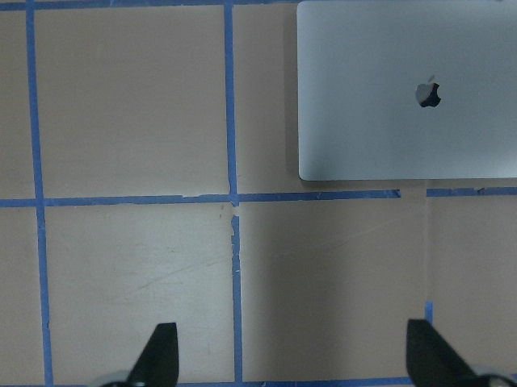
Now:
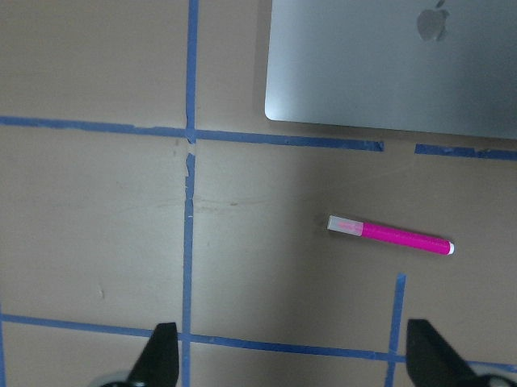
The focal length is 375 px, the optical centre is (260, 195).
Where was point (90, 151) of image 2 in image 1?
[142, 222]
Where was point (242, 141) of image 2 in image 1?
[279, 200]
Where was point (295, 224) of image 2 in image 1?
[331, 268]
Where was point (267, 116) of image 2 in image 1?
[301, 177]
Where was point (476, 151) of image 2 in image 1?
[475, 190]
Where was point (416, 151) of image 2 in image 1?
[427, 195]
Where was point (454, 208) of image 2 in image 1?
[464, 240]
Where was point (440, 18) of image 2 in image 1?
[433, 89]
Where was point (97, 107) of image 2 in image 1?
[147, 182]
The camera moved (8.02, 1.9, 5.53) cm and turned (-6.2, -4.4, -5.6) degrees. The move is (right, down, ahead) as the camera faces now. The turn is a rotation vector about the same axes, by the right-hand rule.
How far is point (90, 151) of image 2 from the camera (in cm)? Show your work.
Match in image 1: (142, 222)
Lens distortion: small
With the camera's turn undone = (142, 222) rotated by (6.2, 4.4, 5.6) degrees = (173, 171)
Disparity in x = 173 - 90 = 83 px
Pixels from centre = 173 - 260 = -87 px
Depth = (focal length * move right - pixels from centre * move ahead) / disparity = (375 * 8.02 - (-87) * 5.53) / 83 = (3007.5 - (-481.11)) / 83 = 3488.61 / 83 = 42.0 cm
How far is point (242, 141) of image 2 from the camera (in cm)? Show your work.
Match in image 1: (279, 200)
Lens distortion: small
With the camera's turn undone = (279, 200) rotated by (6.2, 4.4, 5.6) degrees = (310, 163)
Disparity in x = 310 - 242 = 68 px
Pixels from centre = 310 - 260 = 50 px
Depth = (focal length * move right - pixels from centre * move ahead) / disparity = (375 * 8.02 - 50 * 5.53) / 68 = (3007.5 - 276.5) / 68 = 2731 / 68 = 40.2 cm
